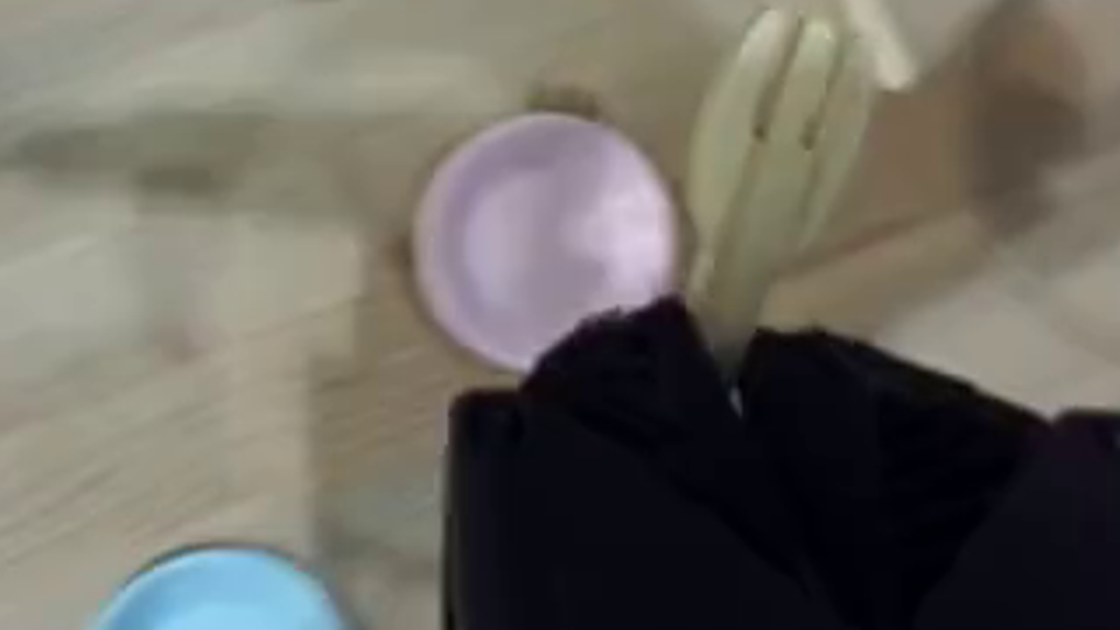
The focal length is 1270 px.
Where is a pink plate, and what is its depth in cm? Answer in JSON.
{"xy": [547, 211], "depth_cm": 39.5}
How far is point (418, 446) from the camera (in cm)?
39.1
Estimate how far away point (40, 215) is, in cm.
37.5
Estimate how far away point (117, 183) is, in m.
0.379
